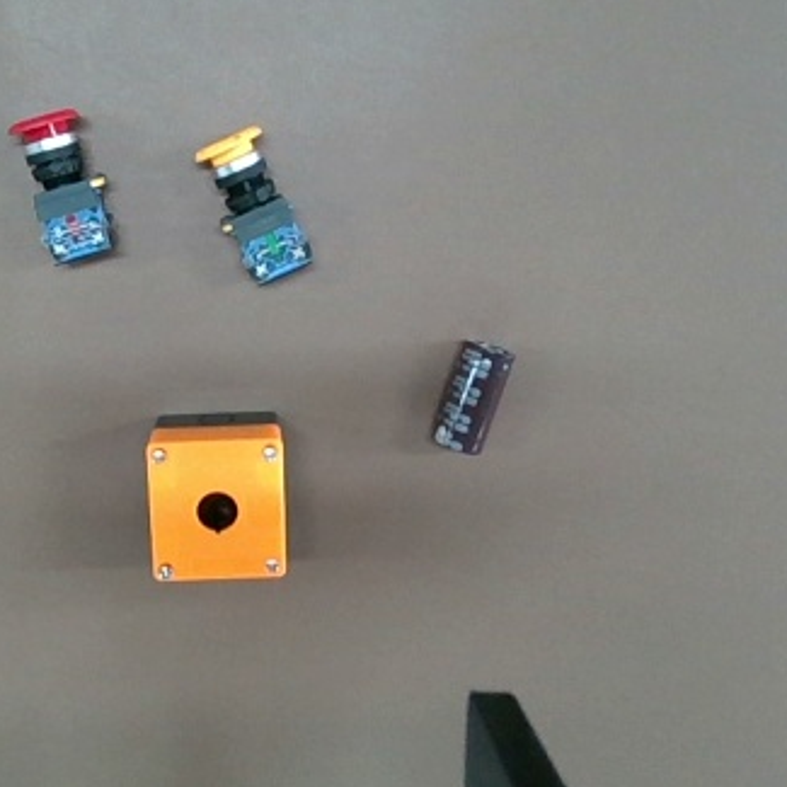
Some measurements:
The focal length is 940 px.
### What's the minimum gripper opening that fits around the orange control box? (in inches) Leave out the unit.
2.8

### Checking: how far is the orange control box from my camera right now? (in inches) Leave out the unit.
20.0

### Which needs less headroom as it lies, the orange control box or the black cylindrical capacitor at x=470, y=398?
black cylindrical capacitor

